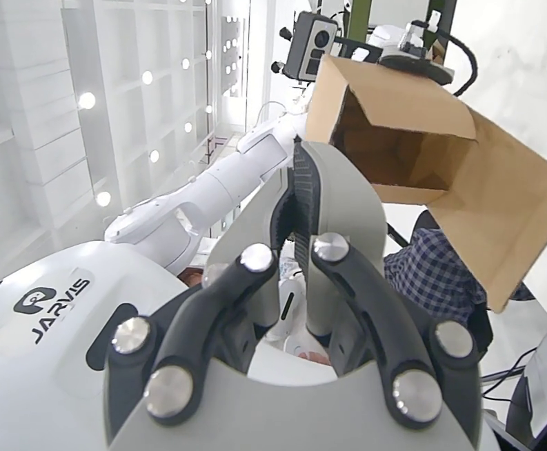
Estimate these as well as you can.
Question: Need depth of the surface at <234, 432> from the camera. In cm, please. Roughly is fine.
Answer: Approximately 6cm

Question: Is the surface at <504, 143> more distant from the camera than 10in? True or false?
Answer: False

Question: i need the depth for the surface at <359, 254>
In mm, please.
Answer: Approximately 85mm

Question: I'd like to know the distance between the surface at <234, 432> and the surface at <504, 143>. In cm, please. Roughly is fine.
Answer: Approximately 18cm

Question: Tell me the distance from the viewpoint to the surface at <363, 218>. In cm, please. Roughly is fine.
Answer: Approximately 10cm

